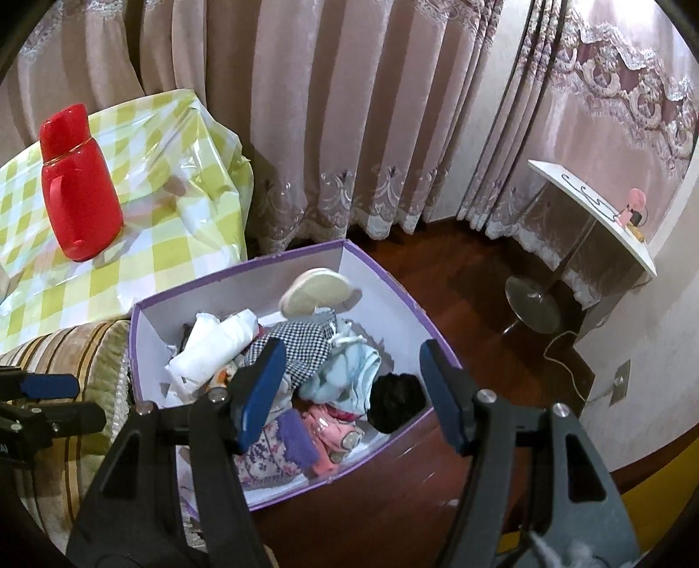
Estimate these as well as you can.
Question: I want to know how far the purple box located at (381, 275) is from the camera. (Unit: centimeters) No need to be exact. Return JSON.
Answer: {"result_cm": 35}

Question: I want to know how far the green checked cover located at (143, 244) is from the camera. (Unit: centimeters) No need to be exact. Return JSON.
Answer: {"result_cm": 30}

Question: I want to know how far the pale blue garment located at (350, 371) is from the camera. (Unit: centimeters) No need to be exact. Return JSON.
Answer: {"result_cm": 28}

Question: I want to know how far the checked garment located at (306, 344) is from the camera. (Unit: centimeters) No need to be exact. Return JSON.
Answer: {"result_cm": 27}

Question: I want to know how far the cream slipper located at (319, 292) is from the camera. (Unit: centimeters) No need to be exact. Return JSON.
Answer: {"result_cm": 36}

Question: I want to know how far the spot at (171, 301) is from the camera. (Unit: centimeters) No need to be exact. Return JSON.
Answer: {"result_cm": 27}

